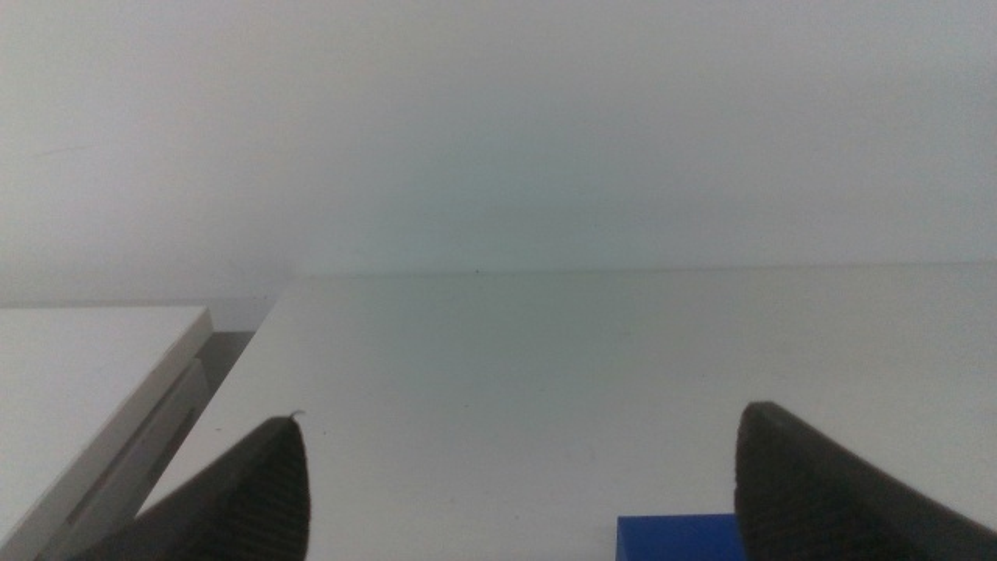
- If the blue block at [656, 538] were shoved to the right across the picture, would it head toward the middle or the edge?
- The edge
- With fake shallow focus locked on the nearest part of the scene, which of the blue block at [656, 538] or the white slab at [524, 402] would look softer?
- The white slab
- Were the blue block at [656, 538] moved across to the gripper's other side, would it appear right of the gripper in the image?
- No
